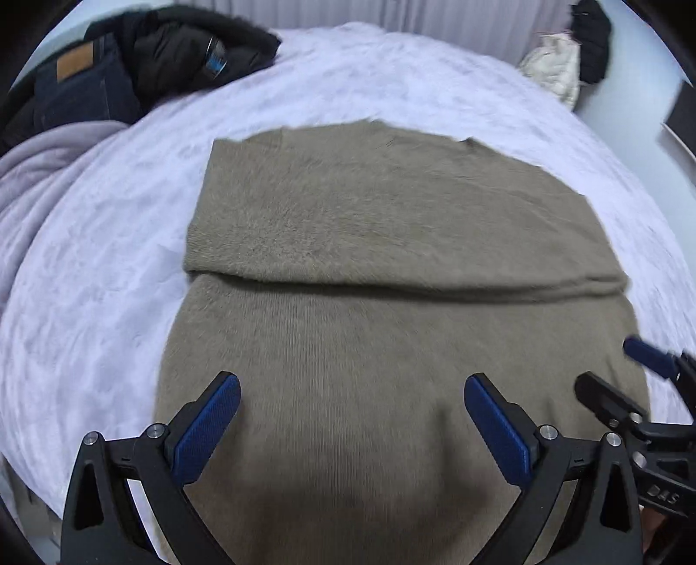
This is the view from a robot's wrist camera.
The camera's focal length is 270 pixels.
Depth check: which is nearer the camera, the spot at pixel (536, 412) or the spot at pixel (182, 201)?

the spot at pixel (536, 412)

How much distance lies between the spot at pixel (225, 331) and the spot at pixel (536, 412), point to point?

19.9 cm

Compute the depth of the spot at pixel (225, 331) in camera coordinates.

14.4 cm

